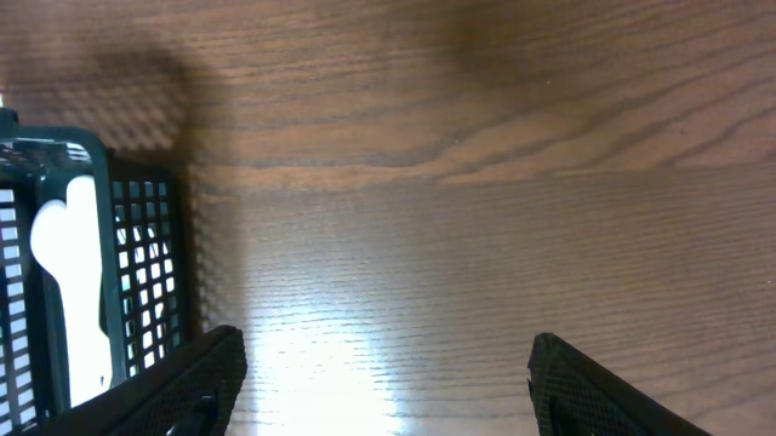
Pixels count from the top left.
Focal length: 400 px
### How should I move, left or right, to get my gripper in line with the white plastic utensil handle at pixel (66, 230)?
left

### How far is the white plastic utensil handle at pixel (66, 230) in front of your fingers, counting only the gripper's forward direction (meters)? Roughly is fine.
0.16

### Suppose you drive the end effector forward by 0.3 meters. Would you still come up short of the black basket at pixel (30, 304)? Write 1 for yes and 0 for no.
0

